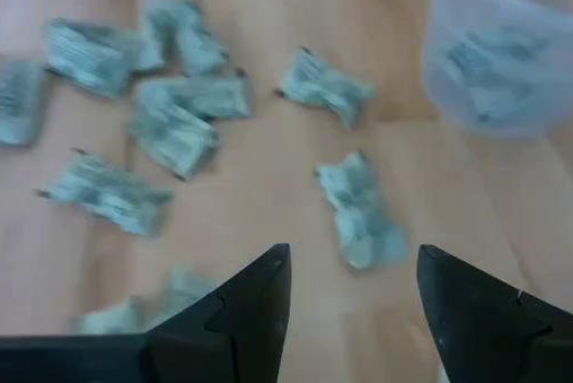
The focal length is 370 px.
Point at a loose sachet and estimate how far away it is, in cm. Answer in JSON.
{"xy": [361, 211], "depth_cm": 16.9}
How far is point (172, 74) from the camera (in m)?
0.214
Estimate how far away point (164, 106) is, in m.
0.194
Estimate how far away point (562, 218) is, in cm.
17.8
